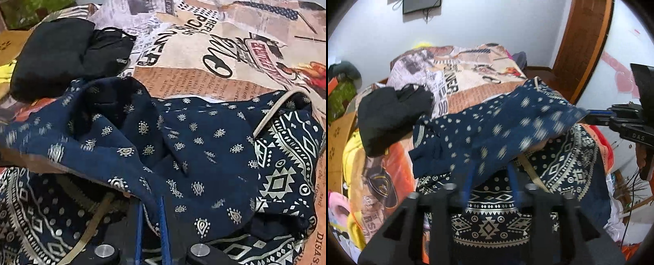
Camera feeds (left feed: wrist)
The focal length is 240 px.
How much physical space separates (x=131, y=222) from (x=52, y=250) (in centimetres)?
16.7

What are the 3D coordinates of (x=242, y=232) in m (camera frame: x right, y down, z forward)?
(0.069, 0.085, 0.187)

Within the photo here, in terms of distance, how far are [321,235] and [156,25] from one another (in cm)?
53.4

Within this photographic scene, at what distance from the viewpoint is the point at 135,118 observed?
19.6 centimetres

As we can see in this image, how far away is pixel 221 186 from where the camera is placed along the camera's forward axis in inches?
6.45

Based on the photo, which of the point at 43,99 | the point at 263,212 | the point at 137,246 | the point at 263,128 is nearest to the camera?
the point at 137,246

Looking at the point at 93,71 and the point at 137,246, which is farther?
the point at 93,71

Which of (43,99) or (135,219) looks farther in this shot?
(43,99)

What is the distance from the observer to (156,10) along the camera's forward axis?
23.88 inches

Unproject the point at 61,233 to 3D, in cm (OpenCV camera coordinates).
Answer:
(-10.7, 10.7, 22.4)

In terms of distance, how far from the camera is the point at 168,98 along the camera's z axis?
14.28 inches

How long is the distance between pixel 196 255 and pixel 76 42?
58.2cm

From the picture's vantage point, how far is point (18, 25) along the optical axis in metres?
1.42

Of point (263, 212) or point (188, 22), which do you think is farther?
point (188, 22)

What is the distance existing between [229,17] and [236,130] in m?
0.52

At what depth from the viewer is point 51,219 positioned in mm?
239

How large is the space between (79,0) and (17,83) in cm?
154.9

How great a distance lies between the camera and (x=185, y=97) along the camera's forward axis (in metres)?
0.35

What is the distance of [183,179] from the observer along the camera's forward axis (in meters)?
0.17

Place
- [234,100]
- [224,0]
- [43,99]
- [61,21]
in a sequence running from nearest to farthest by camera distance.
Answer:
[234,100], [43,99], [61,21], [224,0]

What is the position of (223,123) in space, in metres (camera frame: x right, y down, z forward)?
(0.059, -0.009, 0.229)

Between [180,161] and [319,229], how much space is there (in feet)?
0.58

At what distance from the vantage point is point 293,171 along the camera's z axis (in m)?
0.20
